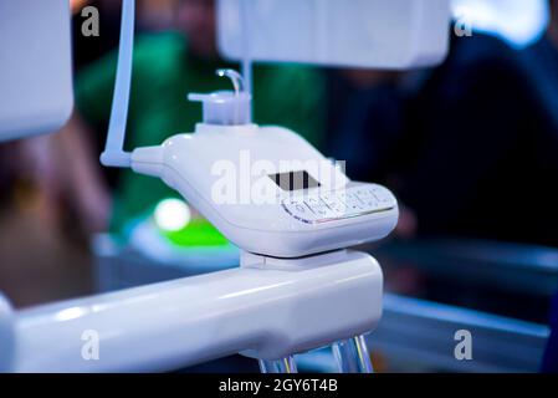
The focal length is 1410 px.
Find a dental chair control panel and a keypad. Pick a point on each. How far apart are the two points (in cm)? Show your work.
Dental chair control panel: at (267, 182), depth ≈ 137.2 cm
Keypad: at (339, 203), depth ≈ 137.8 cm
Gap in the image plane ≈ 7.3 cm
Depth gap = 137.8 - 137.2 = 0.6 cm
Straight-line distance = sqrt(gap in the image plane^2 + depth gap^2) = sqrt(7.3^2 + 0.6^2) = 7.3 cm
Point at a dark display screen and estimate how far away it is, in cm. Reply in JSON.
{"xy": [293, 180], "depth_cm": 139.7}
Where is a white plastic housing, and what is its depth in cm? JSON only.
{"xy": [205, 319], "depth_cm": 127.0}
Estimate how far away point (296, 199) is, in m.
1.358
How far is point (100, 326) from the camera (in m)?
1.222
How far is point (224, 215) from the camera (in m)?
1.362
